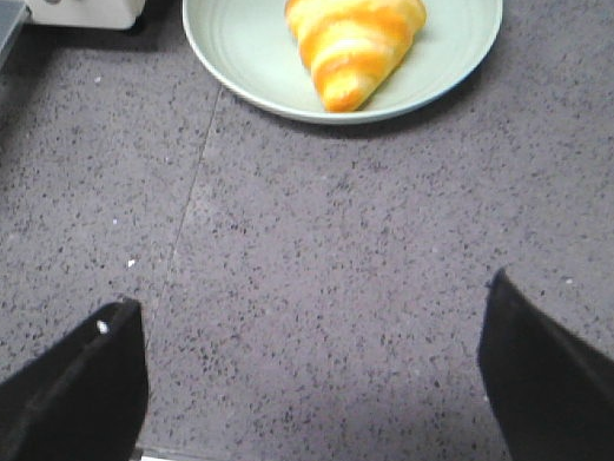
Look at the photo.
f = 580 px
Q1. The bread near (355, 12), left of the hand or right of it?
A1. Right

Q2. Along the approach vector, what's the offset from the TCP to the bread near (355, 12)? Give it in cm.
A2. 24.1 cm

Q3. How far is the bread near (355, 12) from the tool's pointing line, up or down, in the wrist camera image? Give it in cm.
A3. 4.5 cm up

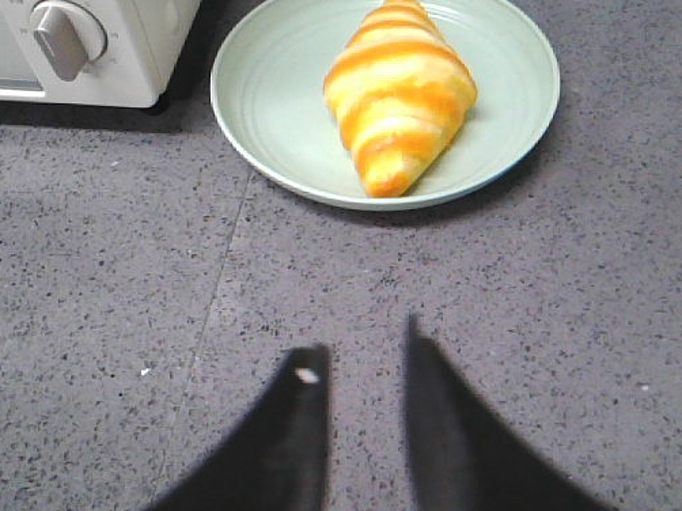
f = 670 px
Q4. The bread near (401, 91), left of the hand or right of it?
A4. Right

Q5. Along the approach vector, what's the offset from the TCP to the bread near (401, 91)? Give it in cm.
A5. 24.6 cm

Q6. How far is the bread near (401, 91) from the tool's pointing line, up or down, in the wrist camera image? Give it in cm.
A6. 0.8 cm up

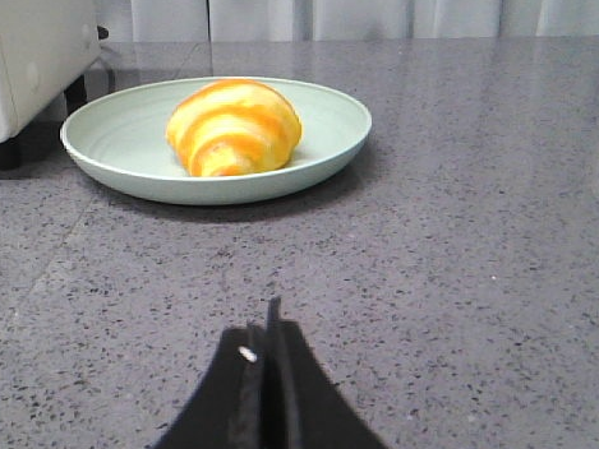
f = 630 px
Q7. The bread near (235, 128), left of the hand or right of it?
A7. Left

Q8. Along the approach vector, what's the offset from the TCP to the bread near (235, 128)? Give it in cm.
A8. 24.9 cm

